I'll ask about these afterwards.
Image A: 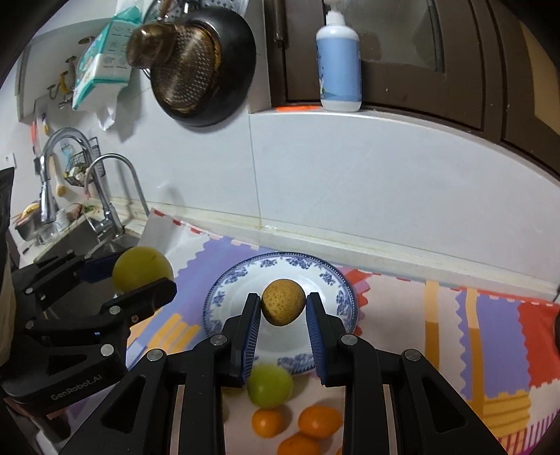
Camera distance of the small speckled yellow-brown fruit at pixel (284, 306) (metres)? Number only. 0.114
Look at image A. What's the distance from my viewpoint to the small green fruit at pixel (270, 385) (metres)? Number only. 0.168
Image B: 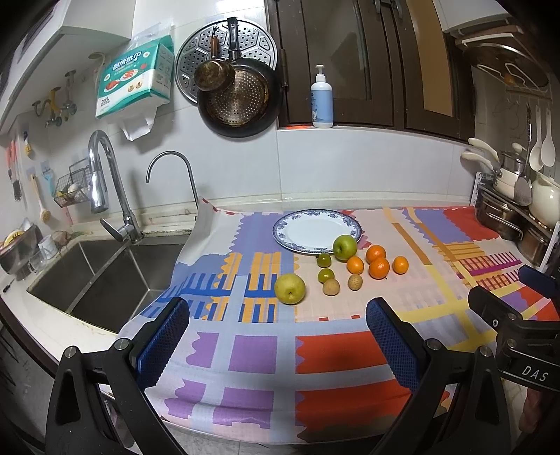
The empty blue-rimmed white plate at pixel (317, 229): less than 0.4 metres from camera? No
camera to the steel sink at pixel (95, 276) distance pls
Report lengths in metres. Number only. 0.447
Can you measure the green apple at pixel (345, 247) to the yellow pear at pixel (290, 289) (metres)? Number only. 0.144
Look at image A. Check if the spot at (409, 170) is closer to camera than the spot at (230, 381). No
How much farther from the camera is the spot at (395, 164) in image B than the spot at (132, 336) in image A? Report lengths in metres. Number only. 0.293
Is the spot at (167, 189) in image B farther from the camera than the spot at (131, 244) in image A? Yes
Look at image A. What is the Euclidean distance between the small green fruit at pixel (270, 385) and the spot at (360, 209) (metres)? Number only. 0.262
